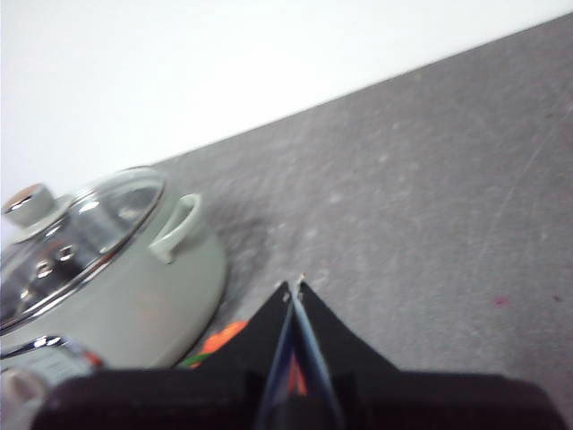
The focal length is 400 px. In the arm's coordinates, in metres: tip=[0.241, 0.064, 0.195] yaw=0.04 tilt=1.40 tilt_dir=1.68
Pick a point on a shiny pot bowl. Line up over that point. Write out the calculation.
Shiny pot bowl: at (114, 266)
Going straight down, the gripper lands: below the picture
Error right in the picture: about -0.179 m
Error up in the picture: about 0.156 m
Picture right, in the arm's axes = (cos(yaw), sin(yaw)) = (cos(0.04), sin(0.04)) = (0.999, 0.040)
Picture up, in the arm's axes = (-sin(yaw), cos(yaw)) = (-0.040, 0.999)
Move = error right * picture right + error up * picture up = -0.179 * (0.999, 0.040) + 0.156 * (-0.040, 0.999) = (-0.185, 0.149) m
Target = tip + move = (0.241, 0.064) + (-0.185, 0.149) = (0.056, 0.213) m
Distance to move = sqrt((-0.185)^2 + 0.149^2) = 0.238 m
Lined up before moving (within 0.02 m)? 0.238 >= 0.02, so no
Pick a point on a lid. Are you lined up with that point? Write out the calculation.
Lid: at (70, 235)
Going straight down, the gripper lands: below the picture
Error right in the picture: about -0.262 m
Error up in the picture: about 0.237 m
Picture right, in the arm's axes = (cos(yaw), sin(yaw)) = (cos(0.04), sin(0.04)) = (0.999, 0.040)
Picture up, in the arm's axes = (-sin(yaw), cos(yaw)) = (-0.040, 0.999)
Move = error right * picture right + error up * picture up = -0.262 * (0.999, 0.040) + 0.237 * (-0.040, 0.999) = (-0.271, 0.226) m
Target = tip + move = (0.241, 0.064) + (-0.271, 0.226) = (-0.030, 0.290) m
Distance to move = sqrt((-0.271)^2 + 0.226^2) = 0.353 m
Lined up (within 0.02 m)? 0.353 >= 0.02, so no
